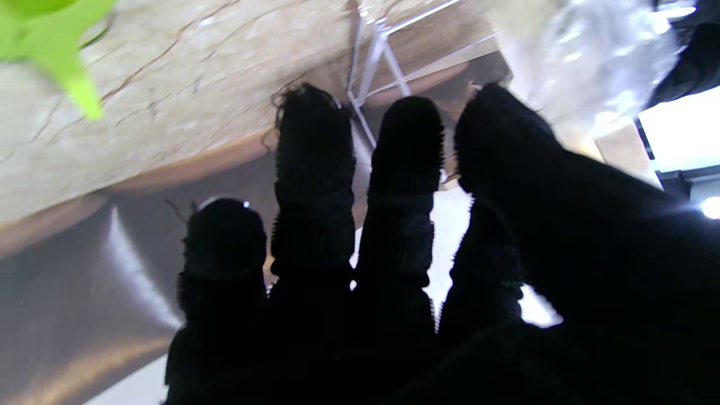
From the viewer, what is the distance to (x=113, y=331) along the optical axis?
1.183 ft

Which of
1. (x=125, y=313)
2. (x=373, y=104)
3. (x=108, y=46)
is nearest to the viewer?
(x=108, y=46)

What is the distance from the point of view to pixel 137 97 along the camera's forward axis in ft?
0.81

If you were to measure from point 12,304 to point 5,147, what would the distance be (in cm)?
24.0

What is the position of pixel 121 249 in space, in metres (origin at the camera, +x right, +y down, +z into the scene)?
(-0.303, 0.061, 0.388)

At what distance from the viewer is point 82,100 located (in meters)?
0.17

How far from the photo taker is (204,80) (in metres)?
0.27

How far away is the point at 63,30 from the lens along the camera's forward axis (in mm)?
128

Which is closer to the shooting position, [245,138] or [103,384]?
[103,384]

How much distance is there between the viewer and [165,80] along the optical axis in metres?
0.24

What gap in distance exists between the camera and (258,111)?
417mm

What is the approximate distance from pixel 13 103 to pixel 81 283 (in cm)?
26.9

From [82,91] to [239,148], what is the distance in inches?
12.63

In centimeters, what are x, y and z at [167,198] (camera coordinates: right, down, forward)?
(-26.8, -0.5, 42.6)

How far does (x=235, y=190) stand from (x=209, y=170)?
0.160 ft

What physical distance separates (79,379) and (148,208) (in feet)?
0.69

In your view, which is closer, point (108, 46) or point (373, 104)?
point (108, 46)

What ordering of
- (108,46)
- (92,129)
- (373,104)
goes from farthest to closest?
(373,104) → (92,129) → (108,46)

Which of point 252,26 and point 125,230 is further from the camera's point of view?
point 125,230

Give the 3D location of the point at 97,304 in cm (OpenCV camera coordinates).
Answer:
(-31.4, 12.2, 36.3)

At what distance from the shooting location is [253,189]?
1.559ft

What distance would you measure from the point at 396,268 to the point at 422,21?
30.4cm

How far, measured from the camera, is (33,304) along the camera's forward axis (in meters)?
0.35
